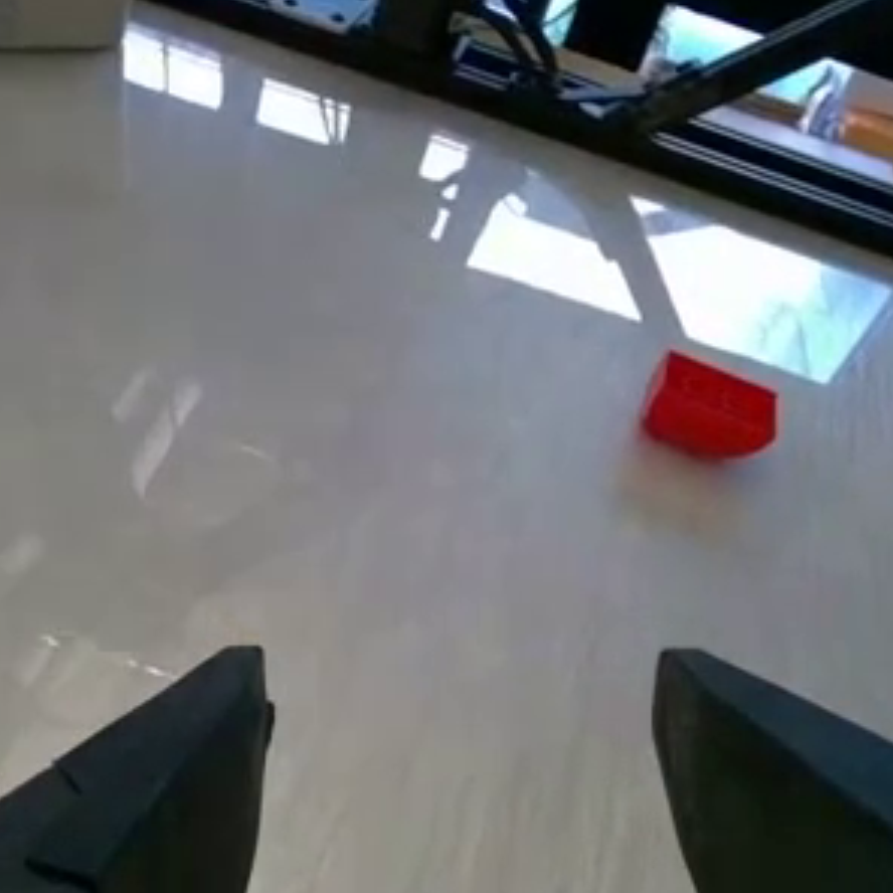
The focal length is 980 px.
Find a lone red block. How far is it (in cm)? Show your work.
Position in the image: (710, 405)
Opposite edges: (651, 389), (774, 440)
Size in pixels = √((774 − 651)² + (440 − 389)²) = 133 px
Real size ≈ 5.1 cm
Depth = focal length × real size ÷ size in pixels = 980 × 5.1 ÷ 133 = 37.6 cm
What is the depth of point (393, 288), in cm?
42.3
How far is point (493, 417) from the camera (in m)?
0.38
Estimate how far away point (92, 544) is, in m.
0.29
